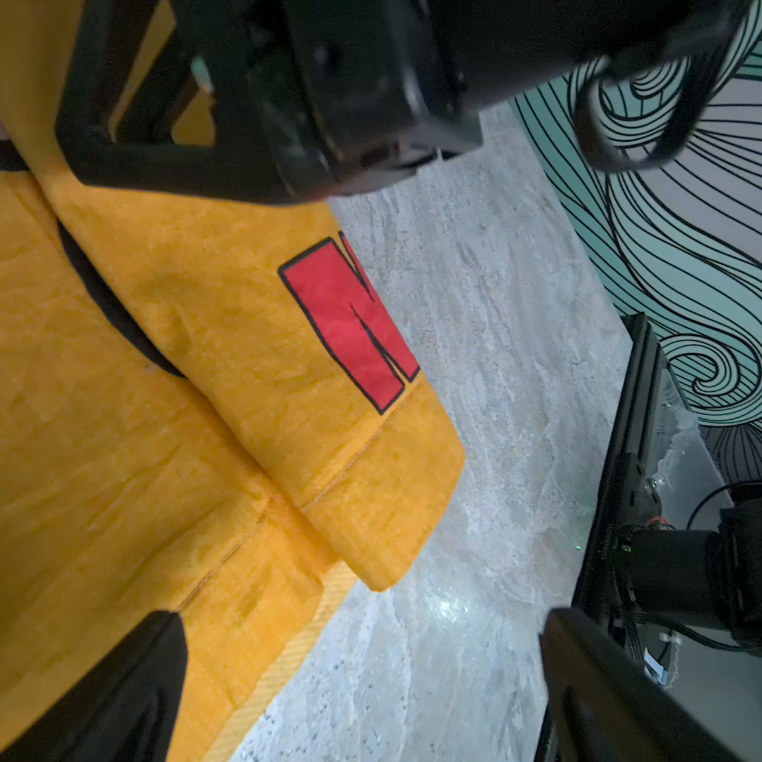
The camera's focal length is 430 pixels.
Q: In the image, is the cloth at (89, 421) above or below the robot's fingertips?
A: above
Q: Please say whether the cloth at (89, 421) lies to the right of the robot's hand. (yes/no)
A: no
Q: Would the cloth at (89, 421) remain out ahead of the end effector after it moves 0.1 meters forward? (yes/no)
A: no
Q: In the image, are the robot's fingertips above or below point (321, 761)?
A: above
